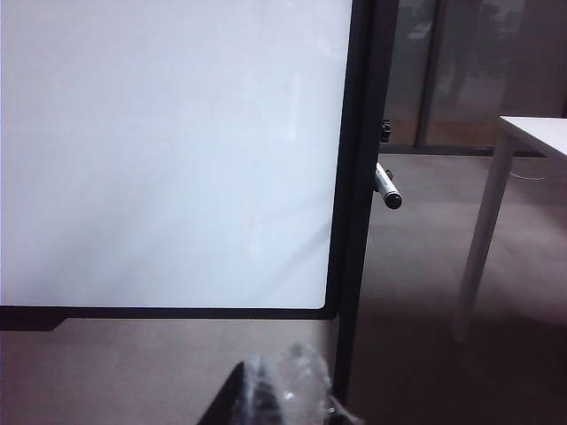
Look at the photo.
The camera sees the point at <481, 313> at a depth of 151.4 cm.
In the real scene, the pale leg at <483, 240> and the point at <241, 14> are separated by 110.2 cm, point to point.
From the look of it, the pale leg at <483, 240> is 121.9 cm from the camera.
Straight-line distance, the marker pen at <387, 188> to the point at <234, 251>: 18.2 cm.
Along the camera's viewing axis, the white table at <532, 132> is 95.4 cm out.
In camera coordinates, the marker pen at <387, 188> has a depth of 40.3 cm.
Comparing how far the point at <135, 240> and the point at <168, 26> are from the camera, the nearer is the point at <168, 26>.
